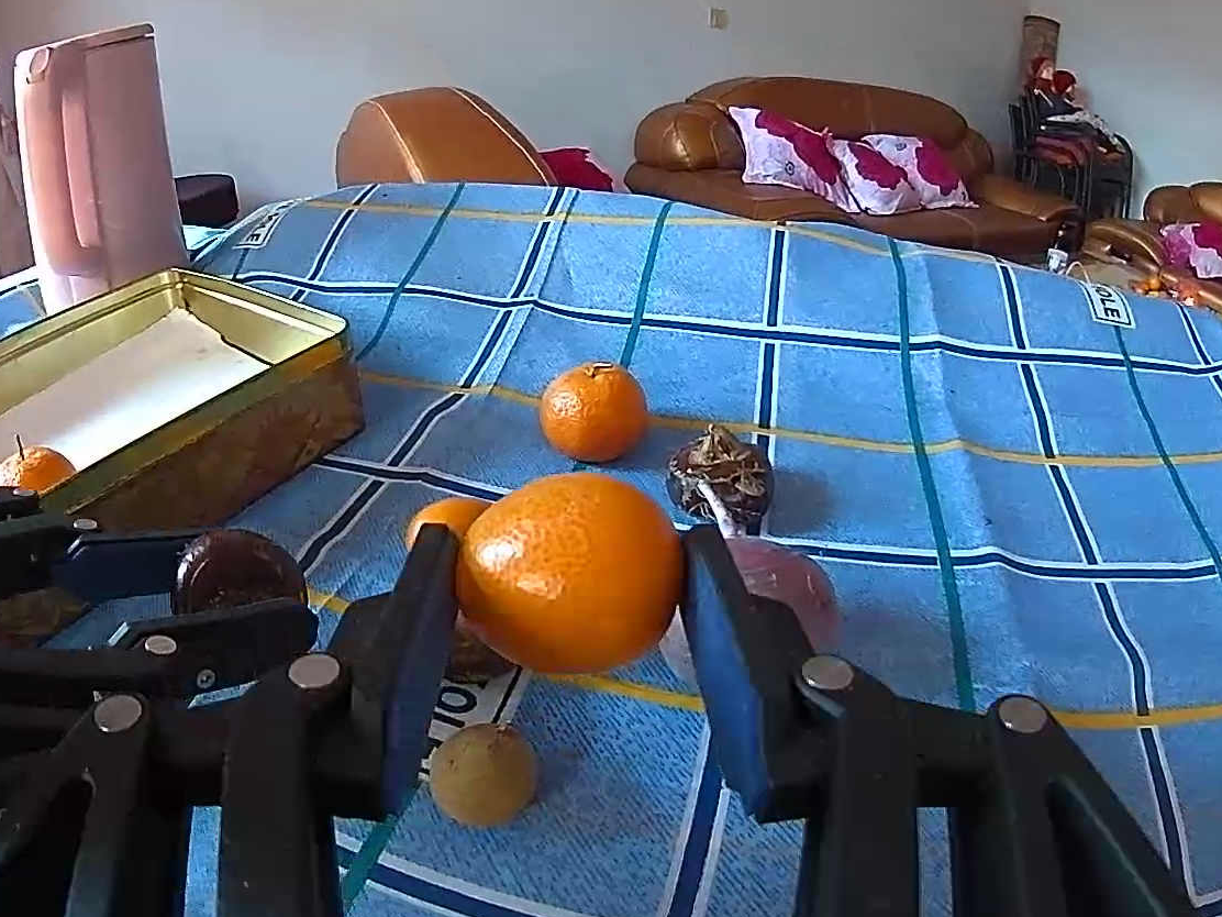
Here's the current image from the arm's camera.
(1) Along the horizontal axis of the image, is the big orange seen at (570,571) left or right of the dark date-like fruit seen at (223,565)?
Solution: right
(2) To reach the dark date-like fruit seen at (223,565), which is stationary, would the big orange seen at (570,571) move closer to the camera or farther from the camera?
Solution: farther
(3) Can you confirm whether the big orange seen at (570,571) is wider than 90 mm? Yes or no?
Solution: no
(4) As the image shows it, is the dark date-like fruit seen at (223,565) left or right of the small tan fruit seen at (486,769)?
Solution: left
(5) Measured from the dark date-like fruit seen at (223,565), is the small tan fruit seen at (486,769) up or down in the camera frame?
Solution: down
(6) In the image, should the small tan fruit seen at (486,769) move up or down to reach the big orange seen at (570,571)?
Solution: up
